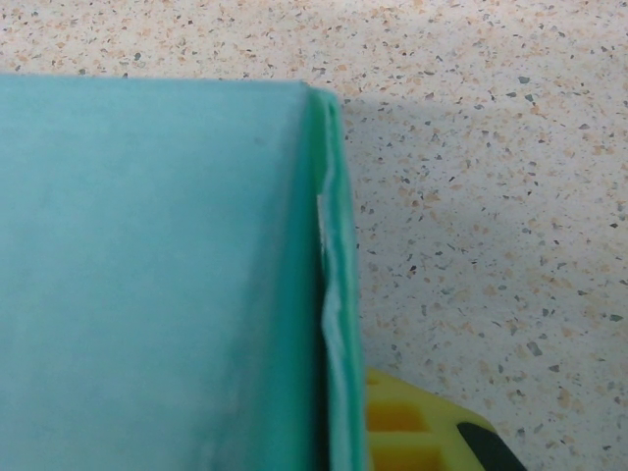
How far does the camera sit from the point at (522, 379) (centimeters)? Roughly 11.8 centimeters.
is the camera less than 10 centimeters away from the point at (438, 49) No.
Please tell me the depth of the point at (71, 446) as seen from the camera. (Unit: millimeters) Roughly 79 millimeters.
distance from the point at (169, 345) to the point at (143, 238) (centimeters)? Roughly 3.5 centimeters.
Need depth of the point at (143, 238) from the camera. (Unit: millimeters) Roughly 111 millimeters.
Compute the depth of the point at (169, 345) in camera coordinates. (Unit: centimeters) Roughly 9.2 centimeters.
